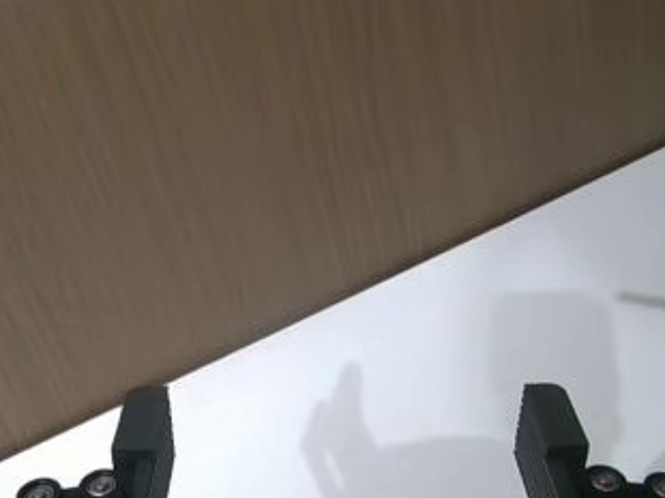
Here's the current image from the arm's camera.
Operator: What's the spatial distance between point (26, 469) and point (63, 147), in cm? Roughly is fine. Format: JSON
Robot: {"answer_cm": 15}
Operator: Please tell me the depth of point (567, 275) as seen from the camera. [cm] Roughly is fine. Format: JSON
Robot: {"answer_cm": 42}
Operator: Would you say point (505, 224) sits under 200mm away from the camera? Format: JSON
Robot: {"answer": false}
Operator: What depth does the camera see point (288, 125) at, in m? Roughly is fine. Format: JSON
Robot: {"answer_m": 0.39}
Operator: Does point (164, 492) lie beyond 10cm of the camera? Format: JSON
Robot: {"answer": true}
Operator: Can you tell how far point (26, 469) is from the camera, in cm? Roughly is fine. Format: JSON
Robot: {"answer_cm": 38}
